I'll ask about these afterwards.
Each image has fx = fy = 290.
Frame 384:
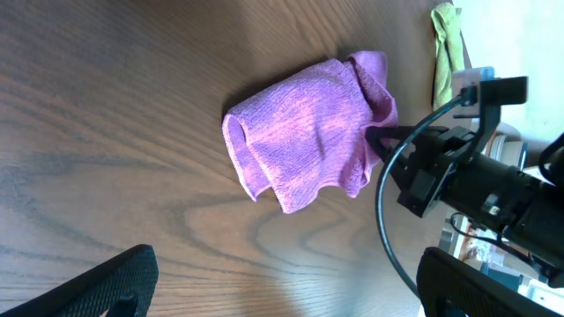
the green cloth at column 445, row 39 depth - 59.6 cm.
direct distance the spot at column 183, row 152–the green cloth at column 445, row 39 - 60.3 cm.
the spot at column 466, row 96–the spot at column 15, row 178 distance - 32.6 cm.
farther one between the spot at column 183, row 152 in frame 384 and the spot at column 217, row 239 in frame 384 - The spot at column 217, row 239 in frame 384.
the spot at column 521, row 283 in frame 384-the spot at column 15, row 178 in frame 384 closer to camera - The spot at column 15, row 178 in frame 384.
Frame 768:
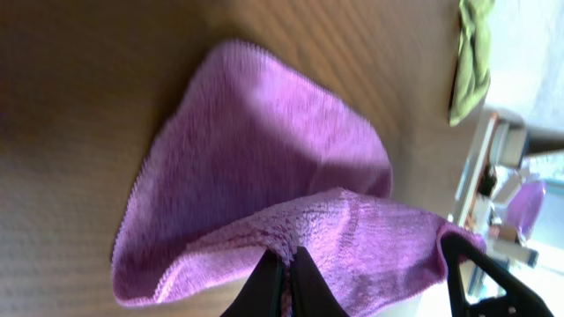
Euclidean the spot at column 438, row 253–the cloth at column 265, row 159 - 17.7 cm.
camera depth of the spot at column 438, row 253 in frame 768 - 24.6 cm.
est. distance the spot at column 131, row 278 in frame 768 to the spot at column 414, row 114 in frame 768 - 39.4 cm.
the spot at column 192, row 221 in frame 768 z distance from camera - 16.0 cm.
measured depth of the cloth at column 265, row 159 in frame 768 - 19.2 cm.
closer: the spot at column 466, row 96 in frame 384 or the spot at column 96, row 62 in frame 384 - The spot at column 96, row 62 in frame 384.
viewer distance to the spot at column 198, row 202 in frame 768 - 16.1 cm.
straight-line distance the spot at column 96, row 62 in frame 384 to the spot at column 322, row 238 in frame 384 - 35.1 cm.
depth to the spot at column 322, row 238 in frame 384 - 42.6 cm.
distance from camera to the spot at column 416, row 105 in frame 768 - 40.6 cm.
